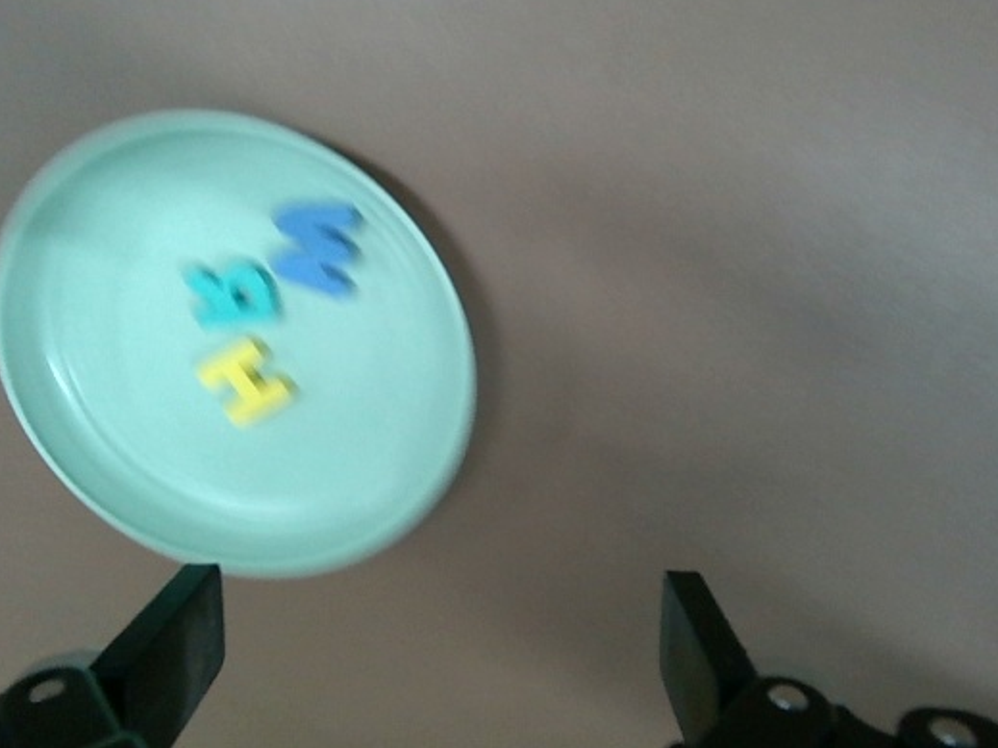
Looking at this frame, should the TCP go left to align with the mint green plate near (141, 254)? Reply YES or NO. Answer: YES
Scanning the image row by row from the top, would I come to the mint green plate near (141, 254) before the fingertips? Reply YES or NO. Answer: YES.
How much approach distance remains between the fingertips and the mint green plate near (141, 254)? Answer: Estimated 15.7 centimetres.
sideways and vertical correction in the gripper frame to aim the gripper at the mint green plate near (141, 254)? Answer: Move 13.8 centimetres left and 7.9 centimetres up.
